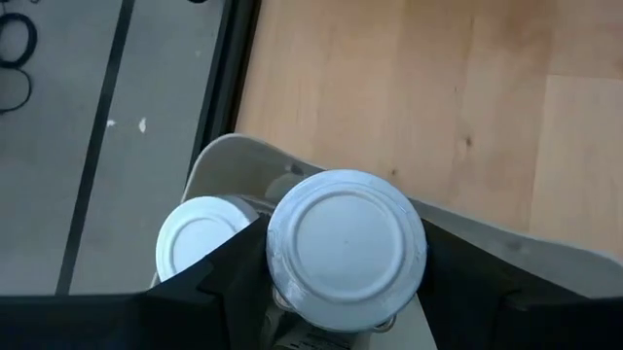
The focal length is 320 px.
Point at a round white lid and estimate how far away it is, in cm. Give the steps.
Pixel: (347, 241)
Opposite edges: (346, 170), (346, 331)
Size in pixels = 331 - 170 = 161 px
Actual size ≈ 4.3 cm
Distance = focal length × actual size / size in pixels = 320 × 4.3 / 161 = 8.5 cm
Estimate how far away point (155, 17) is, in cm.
131.5
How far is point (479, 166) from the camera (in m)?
0.196
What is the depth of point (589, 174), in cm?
18.1
